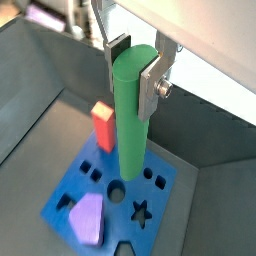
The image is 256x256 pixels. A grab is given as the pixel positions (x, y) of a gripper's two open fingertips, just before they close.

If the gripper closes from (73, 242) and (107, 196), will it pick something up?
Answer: Yes

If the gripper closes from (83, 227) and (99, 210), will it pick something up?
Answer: No

